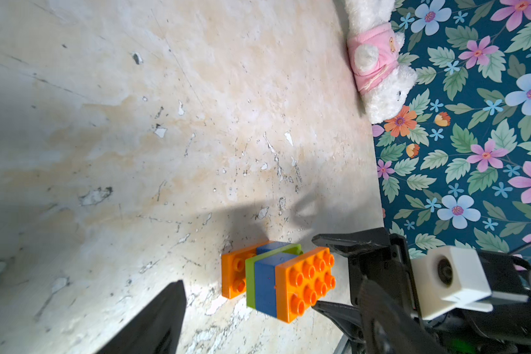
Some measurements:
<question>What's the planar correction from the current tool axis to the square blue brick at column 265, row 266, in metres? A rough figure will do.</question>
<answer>It's 0.01 m left and 0.04 m down in the gripper's frame.</answer>
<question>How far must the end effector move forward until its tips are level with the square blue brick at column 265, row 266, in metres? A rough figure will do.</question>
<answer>I'd say 0.04 m.</answer>
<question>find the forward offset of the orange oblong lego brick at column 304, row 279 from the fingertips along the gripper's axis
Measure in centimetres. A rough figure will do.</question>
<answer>It's 4 cm.</answer>
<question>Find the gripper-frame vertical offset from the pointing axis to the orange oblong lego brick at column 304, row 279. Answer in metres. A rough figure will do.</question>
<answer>It's 0.04 m down.</answer>
